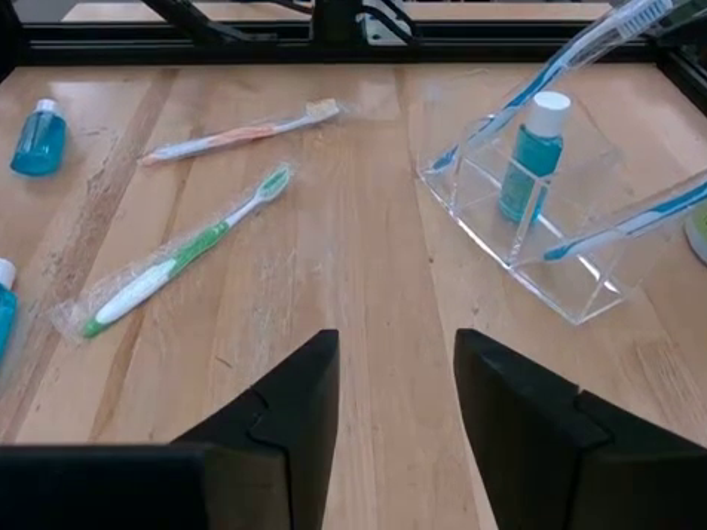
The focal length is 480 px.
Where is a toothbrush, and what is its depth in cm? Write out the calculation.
Location: (164, 270)
Edge pixels: (83, 333), (291, 171)
Size in pixels = sqrt((291 - 83)^2 + (333 - 171)^2) = 264 px
Physical size ≈ 18.4 cm
Distance from the camera = focal length * physical size / size in pixels = 480 * 18.4 / 264 = 33.5 cm
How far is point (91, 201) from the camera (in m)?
0.377
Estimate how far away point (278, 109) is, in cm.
47.2
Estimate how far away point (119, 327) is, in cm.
29.6
